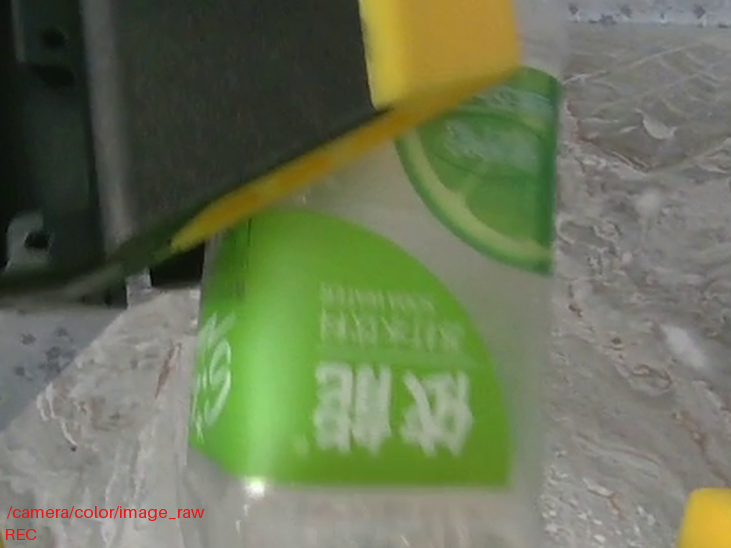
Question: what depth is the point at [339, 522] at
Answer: Around 10.3 centimetres.

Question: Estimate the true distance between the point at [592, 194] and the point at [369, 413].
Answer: About 39.7 centimetres.

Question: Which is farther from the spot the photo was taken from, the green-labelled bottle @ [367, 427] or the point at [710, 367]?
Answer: That's the point at [710, 367].

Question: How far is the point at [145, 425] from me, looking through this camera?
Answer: 50.6 centimetres.

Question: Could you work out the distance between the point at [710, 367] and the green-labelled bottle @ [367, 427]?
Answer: It comes to 30.3 centimetres.

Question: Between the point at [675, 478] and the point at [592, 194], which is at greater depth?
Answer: Farther: the point at [592, 194]

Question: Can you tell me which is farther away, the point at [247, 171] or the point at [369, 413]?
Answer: The point at [369, 413] sits farther back.

